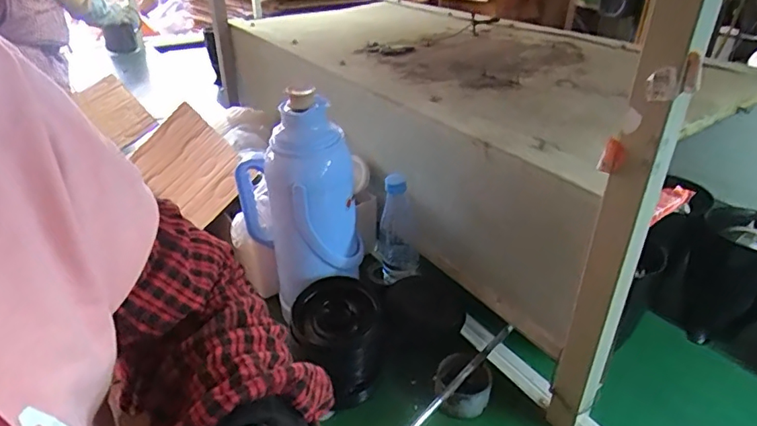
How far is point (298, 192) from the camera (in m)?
0.686
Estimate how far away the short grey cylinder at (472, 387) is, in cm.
72.9
